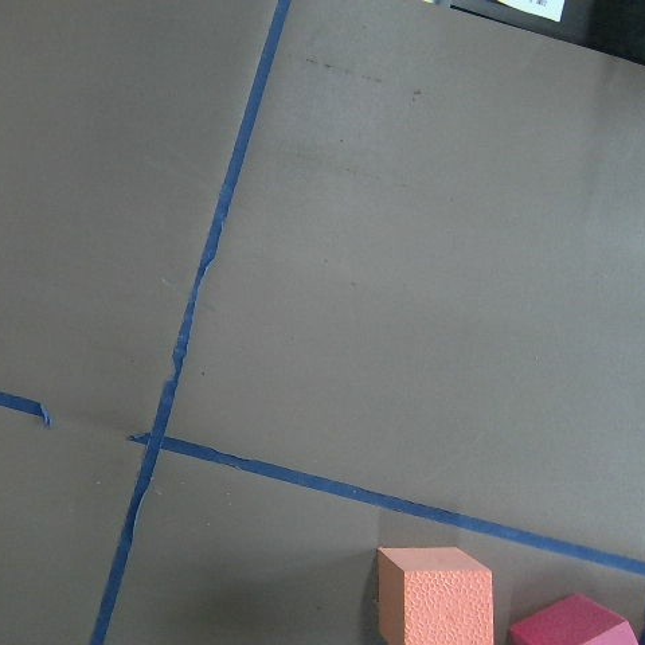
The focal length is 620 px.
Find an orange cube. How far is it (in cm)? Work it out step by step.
Location: (434, 590)
Endpoints: (379, 595), (492, 595)
Size in pixels = 492 − 379 = 113 px
Actual size ≈ 7.7 cm
Distance = focal length × actual size ÷ size in pixels = 620 × 7.7 ÷ 113 = 42.2 cm
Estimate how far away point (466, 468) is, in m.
0.47
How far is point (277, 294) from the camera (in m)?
0.48
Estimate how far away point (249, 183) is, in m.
0.49
